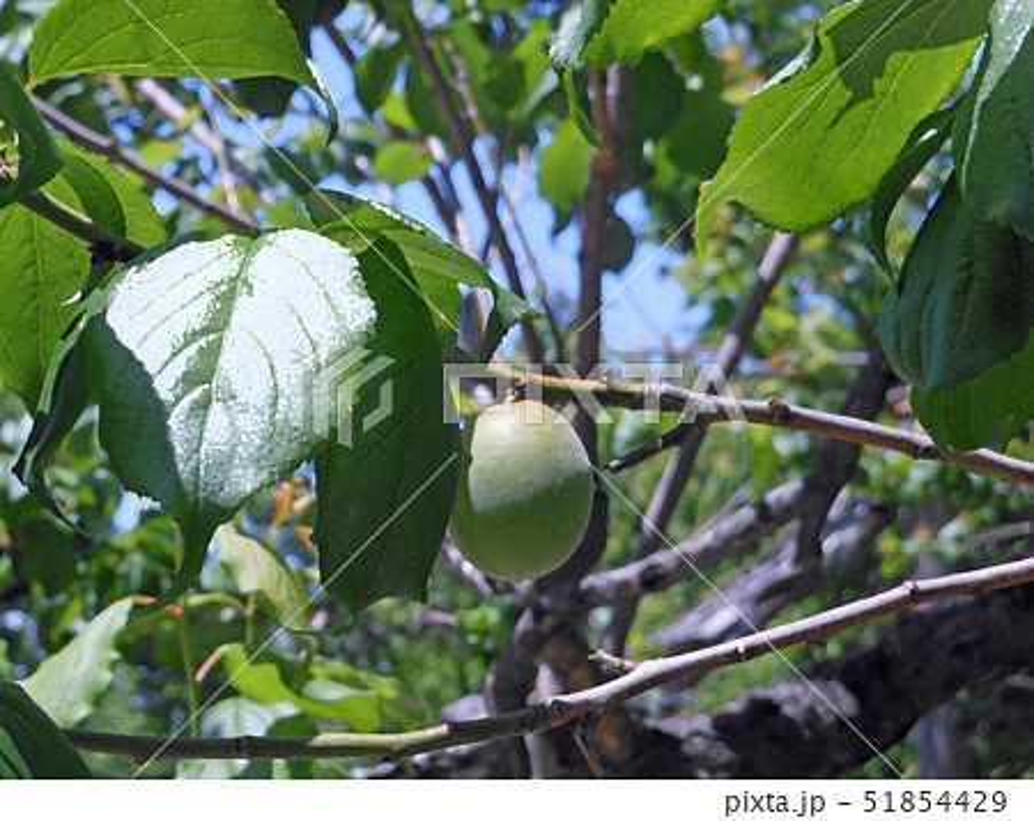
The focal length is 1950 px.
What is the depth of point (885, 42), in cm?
39.8
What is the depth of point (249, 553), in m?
0.62
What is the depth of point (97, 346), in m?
0.34
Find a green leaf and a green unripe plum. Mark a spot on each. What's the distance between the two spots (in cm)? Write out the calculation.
Green leaf: pixel (221, 369), depth ≈ 33.4 cm
Green unripe plum: pixel (522, 493), depth ≈ 45.3 cm
Difference across the image ≈ 5.8 cm
Depth difference = 45.3 − 33.4 = 11.9 cm
Total distance = √(difference across the image² + depth difference²) = √(5.8² + 11.9²) = 13.2 cm
